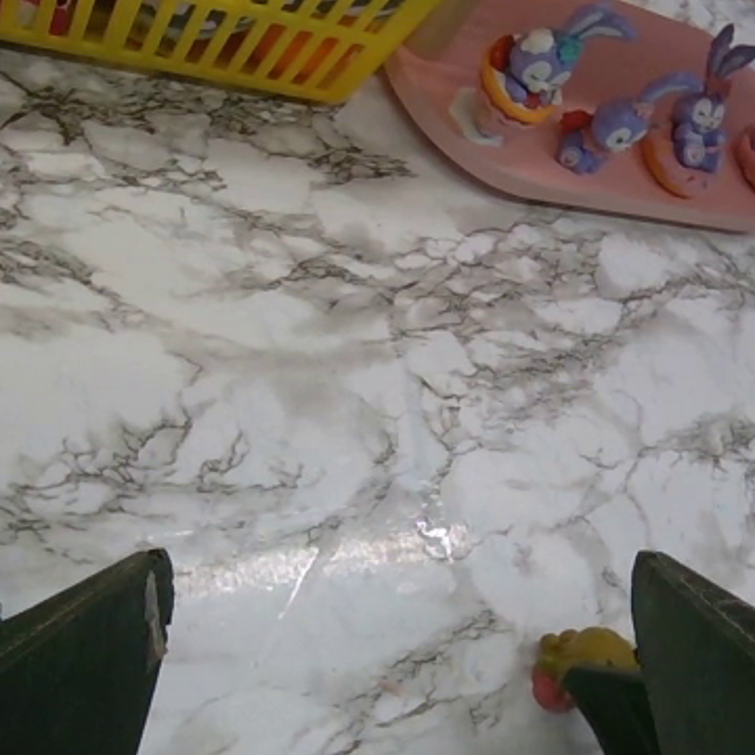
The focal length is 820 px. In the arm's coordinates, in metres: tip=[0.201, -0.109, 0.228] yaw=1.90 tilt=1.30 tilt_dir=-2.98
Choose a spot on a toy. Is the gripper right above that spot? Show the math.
Toy: at (602, 646)
Where the gripper would land: (140, 693)
Error right in the image ≈ 0.203 m
Error up in the image ≈ 0.028 m
Image right, in the arm's axes = (cos(yaw), sin(yaw)) = (cos(1.90), sin(1.90)) = (-0.323, 0.946)
Image up, in the arm's axes = (-sin(yaw), cos(yaw)) = (-0.946, -0.323)
Move = error right × image right + error up × image up = 0.203 × (-0.323, 0.946) + 0.028 × (-0.946, -0.323) = (-0.092, 0.183) m
Target = tip + move = (0.201, -0.109) + (-0.092, 0.183) = (0.109, 0.074) m
Length of the move = √((-0.092)² + 0.183²) = 0.205 m
Lined up (within 0.02 m)? 0.205 ≥ 0.02, so no
